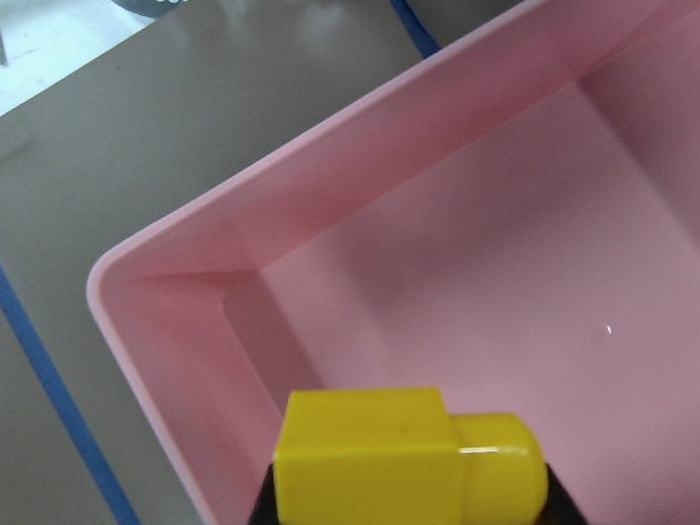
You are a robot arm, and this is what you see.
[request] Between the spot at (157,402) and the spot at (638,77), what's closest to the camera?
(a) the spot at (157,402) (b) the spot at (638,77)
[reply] (a)
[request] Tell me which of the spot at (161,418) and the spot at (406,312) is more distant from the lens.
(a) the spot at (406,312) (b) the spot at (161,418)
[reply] (a)
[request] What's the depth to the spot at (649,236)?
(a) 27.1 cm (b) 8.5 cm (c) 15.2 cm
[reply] (a)
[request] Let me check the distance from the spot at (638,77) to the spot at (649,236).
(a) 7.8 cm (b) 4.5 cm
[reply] (a)
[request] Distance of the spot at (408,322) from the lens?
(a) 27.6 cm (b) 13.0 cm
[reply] (a)
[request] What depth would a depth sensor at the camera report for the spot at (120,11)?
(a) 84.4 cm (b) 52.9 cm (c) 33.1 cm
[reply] (c)
